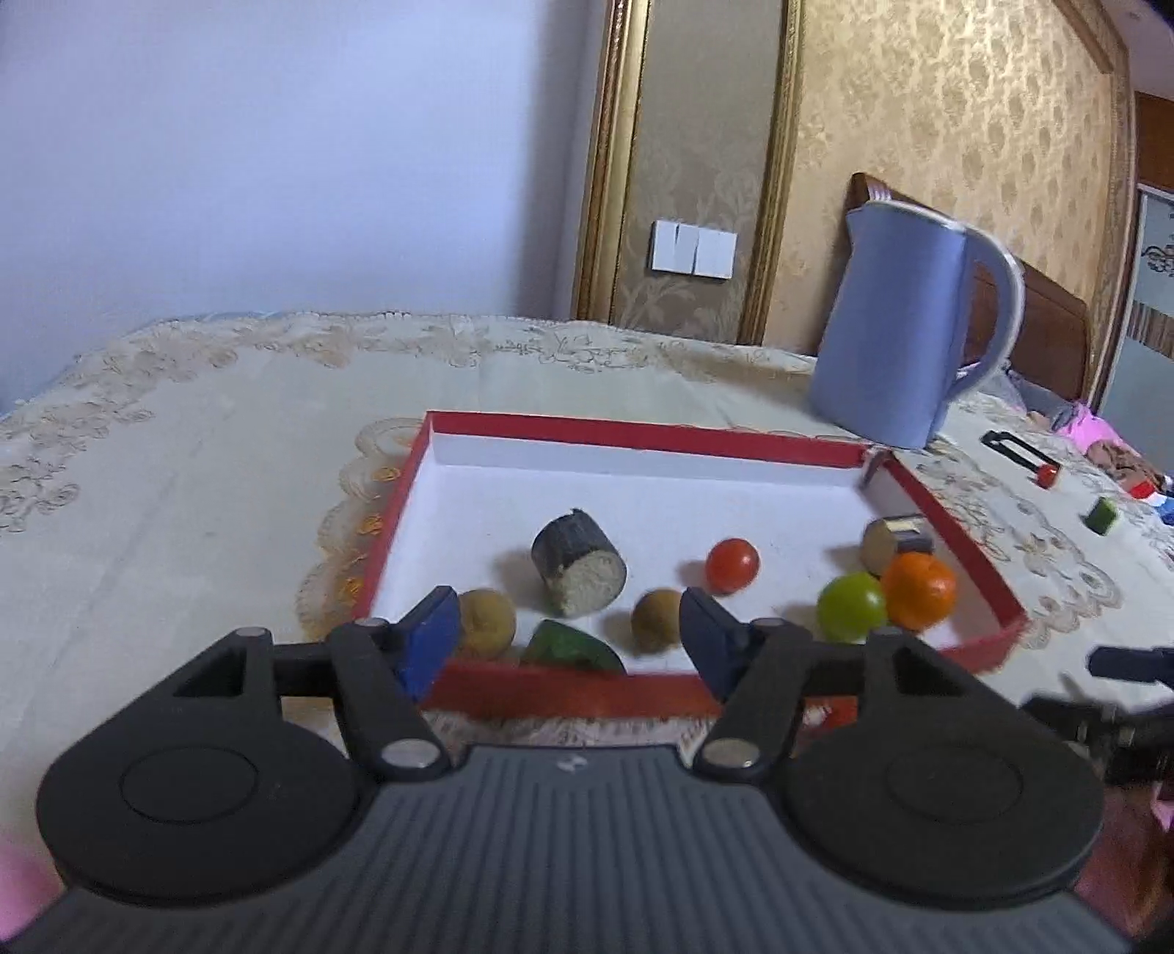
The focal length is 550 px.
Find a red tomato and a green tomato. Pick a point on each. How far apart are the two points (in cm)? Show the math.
Red tomato: pixel (732, 563), depth ≈ 24.2 cm
Green tomato: pixel (851, 607), depth ≈ 21.4 cm
Gap in the image plane ≈ 5.2 cm
Depth gap = 24.2 - 21.4 = 2.8 cm
Distance = √(gap in the image plane² + depth gap²) = √(5.2² + 2.8²) = 5.9 cm
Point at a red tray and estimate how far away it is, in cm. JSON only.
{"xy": [645, 429], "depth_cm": 33.0}
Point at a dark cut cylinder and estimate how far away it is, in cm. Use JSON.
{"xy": [579, 561], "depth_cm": 21.1}
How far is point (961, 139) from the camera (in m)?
1.014
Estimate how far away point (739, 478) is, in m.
0.344
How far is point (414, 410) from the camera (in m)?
0.393
